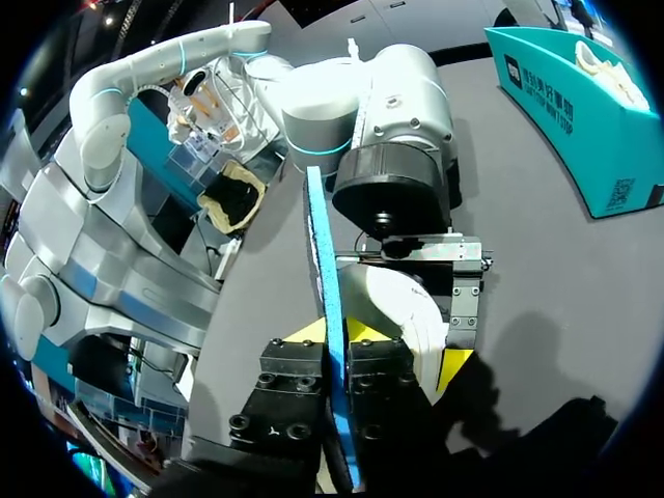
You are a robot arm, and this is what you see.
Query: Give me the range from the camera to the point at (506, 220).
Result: 0.183 m
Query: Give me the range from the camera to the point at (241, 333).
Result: 0.312 m
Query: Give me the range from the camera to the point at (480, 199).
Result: 0.214 m
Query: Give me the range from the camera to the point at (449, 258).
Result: 0.132 m
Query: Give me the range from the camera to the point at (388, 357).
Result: 0.079 m
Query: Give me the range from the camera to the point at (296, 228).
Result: 0.379 m
